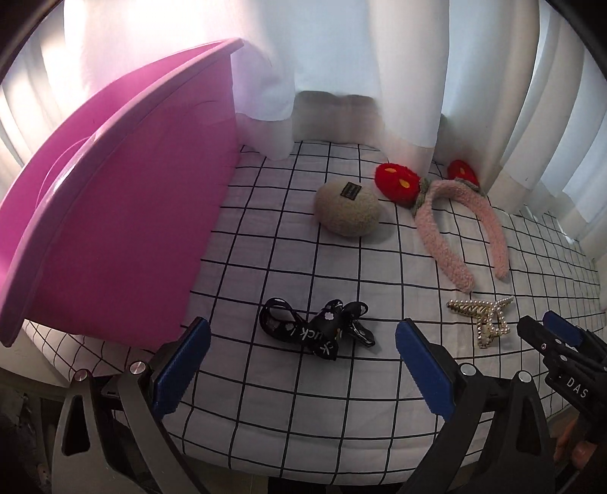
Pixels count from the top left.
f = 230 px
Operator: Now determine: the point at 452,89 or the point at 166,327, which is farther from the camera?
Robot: The point at 452,89
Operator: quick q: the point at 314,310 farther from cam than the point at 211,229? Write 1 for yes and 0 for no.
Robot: 0
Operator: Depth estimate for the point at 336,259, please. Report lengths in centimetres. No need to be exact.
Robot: 24 cm
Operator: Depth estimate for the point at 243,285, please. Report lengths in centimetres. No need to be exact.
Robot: 23 cm
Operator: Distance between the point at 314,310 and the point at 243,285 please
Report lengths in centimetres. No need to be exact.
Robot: 8 cm
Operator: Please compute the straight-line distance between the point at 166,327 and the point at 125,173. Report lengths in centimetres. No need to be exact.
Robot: 14 cm
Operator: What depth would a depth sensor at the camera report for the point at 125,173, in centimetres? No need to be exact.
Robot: 10 cm
